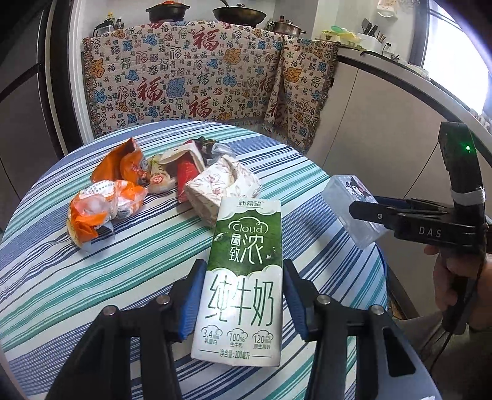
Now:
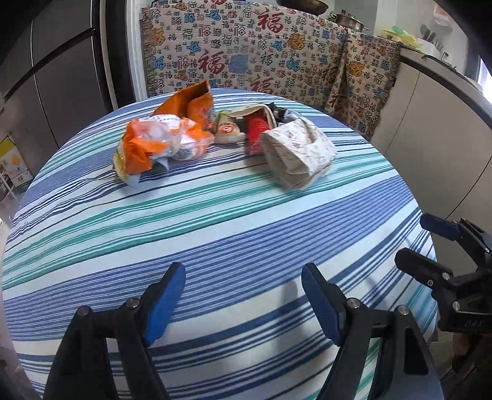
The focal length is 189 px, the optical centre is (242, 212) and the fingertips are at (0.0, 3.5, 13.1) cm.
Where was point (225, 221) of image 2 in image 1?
[166, 271]
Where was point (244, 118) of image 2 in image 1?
[174, 162]
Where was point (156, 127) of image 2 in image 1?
[94, 200]
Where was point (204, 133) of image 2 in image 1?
[138, 188]
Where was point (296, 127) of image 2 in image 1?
[218, 168]
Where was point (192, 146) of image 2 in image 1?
[128, 206]
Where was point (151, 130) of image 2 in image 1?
[90, 205]
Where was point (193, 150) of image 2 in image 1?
[129, 209]
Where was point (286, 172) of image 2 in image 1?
[211, 217]
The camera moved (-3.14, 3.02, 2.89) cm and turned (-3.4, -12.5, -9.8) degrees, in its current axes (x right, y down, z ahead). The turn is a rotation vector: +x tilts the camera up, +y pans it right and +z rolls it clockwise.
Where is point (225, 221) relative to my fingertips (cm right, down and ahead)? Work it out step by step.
Match in image 1: (166, 271)
Lens distortion: too large to triangulate
Depth by eye ~ 16.1 cm
Right of the camera = (x - centre x) * depth / focal length = (225 - 242) * 16.1 / 189 = -1.4 cm
Down from the camera = (y - centre y) * depth / focal length = (221 - 212) * 16.1 / 189 = 0.8 cm
From the fingertips = (right, down, depth) - fingertips = (-1.4, 0.8, 16.1) - (0.0, 3.5, 13.1) = (-1.4, -2.7, 3.0) cm
Would the fingertips close on that exact spot? no
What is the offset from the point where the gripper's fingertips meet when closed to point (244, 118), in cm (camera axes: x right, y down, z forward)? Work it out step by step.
Match in image 1: (174, 162)
Lens distortion: too large to triangulate
Depth by eye ~ 23.3 cm
Right of the camera ~ 0.3 cm
Down from the camera ~ -12.7 cm
From the fingertips = (right, down, depth) - fingertips = (0.3, -12.7, 23.3) - (0.0, 3.5, 13.1) = (0.3, -16.2, 10.2) cm
Would the fingertips close on that exact spot? no
